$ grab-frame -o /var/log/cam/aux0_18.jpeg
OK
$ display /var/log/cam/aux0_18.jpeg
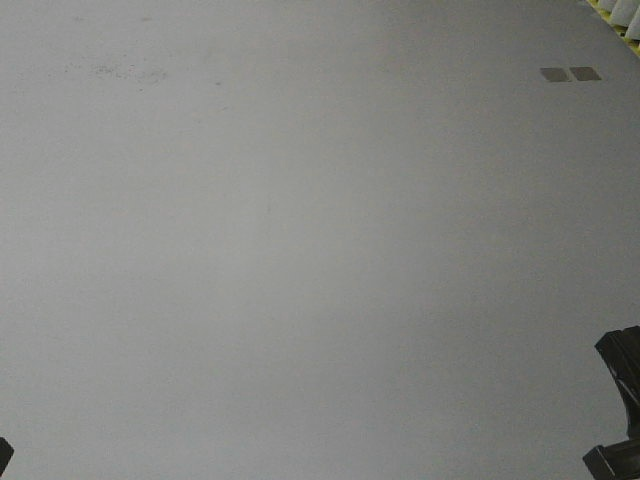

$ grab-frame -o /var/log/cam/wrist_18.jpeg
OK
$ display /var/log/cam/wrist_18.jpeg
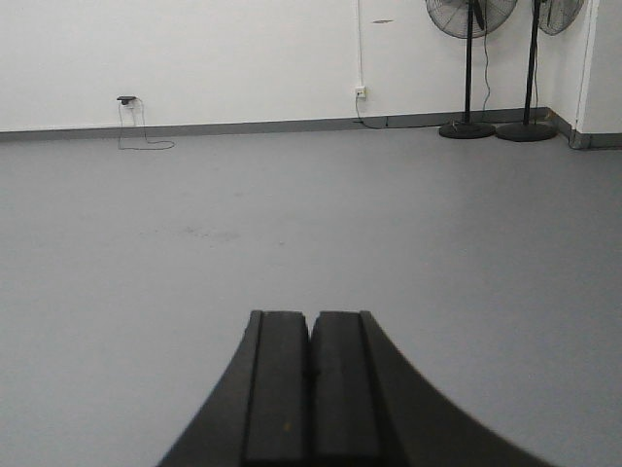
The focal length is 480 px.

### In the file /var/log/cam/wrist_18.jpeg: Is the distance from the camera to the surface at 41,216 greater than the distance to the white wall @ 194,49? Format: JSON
{"answer": false}

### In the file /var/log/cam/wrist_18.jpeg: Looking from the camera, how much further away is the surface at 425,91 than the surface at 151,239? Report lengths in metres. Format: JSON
{"answer_m": 1.42}

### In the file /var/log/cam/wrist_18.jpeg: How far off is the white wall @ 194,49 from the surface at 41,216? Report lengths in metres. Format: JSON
{"answer_m": 1.90}

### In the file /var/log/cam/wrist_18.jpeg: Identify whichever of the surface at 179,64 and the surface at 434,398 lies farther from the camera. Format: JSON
{"answer": "surface at 179,64"}

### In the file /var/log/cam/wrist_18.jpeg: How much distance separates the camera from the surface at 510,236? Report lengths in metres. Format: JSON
{"answer_m": 2.01}

